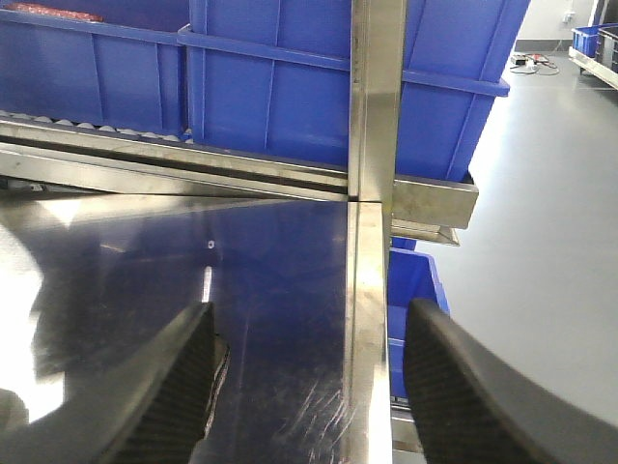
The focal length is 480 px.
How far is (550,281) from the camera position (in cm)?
172.6

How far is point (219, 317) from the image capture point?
485 millimetres

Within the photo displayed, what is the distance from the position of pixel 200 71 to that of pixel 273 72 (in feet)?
0.366

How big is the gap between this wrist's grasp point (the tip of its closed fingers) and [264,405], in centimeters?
30.3

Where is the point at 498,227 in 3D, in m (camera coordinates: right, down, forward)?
(0.809, 0.049, 2.065)

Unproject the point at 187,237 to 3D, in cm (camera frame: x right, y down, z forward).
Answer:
(-15.6, 2.7, 61.4)

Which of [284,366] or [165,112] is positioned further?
[165,112]

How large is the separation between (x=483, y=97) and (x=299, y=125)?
272 mm

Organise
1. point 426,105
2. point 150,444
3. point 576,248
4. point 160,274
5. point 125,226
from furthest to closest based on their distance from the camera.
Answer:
point 576,248 > point 426,105 > point 125,226 > point 160,274 > point 150,444

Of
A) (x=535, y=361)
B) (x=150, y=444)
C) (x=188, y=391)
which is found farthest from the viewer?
(x=535, y=361)

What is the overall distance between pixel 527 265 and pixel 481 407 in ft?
6.306

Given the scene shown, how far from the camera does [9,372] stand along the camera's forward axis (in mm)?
426

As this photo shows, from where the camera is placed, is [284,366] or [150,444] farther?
[284,366]

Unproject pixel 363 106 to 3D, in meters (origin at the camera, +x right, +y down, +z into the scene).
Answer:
(0.070, -0.143, 0.626)

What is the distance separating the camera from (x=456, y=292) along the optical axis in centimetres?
170.2

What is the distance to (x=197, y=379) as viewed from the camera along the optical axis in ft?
0.337

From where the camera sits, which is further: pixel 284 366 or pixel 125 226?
pixel 125 226

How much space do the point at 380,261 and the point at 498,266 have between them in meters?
1.414

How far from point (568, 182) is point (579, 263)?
2.430ft

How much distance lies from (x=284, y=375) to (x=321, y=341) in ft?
0.169

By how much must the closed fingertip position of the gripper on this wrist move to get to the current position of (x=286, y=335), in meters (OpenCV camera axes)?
(-0.023, 0.085, 0.342)

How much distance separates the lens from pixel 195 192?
71.7 cm

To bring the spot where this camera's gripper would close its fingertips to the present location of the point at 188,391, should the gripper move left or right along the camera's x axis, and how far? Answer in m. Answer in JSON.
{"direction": "left", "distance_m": 0.024}

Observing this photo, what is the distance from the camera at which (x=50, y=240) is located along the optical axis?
2.005 ft

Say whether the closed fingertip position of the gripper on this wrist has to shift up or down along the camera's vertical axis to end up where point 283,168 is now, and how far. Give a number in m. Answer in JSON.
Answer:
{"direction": "up", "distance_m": 0.103}

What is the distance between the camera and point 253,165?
2.413 feet

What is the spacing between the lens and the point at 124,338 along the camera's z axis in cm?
46.0
